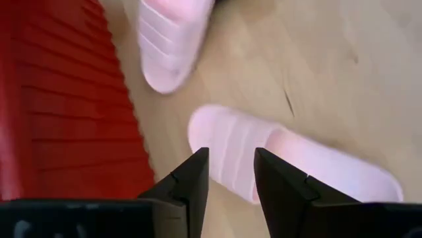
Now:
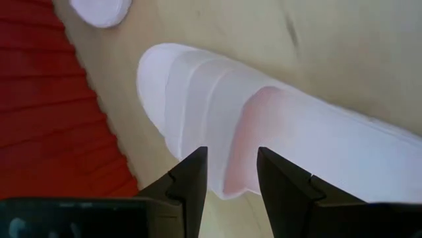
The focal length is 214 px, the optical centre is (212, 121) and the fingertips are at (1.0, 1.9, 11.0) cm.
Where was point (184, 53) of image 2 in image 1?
[225, 110]
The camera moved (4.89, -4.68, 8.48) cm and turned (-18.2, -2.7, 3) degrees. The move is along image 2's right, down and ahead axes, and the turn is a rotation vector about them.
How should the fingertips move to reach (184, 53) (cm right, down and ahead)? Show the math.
Match in image 1: (225, 110)
Lens distortion: small
With the camera's turn undone = (225, 110) rotated by (18.2, 2.7, -3) degrees = (234, 37)
Parallax in x = 234 - 184 = 50 px
Pixels from centre = 234 - 212 = 22 px
Depth = (focal length * move right - pixels from centre * move ahead) / parallax = (214 * 4.89 - 22 * 8.48) / 50 = (1046.46 - 186.56) / 50 = 859.9 / 50 = 17.2 cm
Right of the camera = (x - centre x) * depth / focal length = (184 - 212) * 17.2 / 214 = -2.3 cm
Down from the camera = (y - centre y) * depth / focal length = (53 - 121) * 17.2 / 214 = -5.5 cm
Offset = (right, down, depth) - fingertips = (-2.3, -5.5, 17.2) - (1.0, 1.9, 11.0) = (-3.3, -7.4, 6.2) cm
Would the fingertips close on that exact spot? no
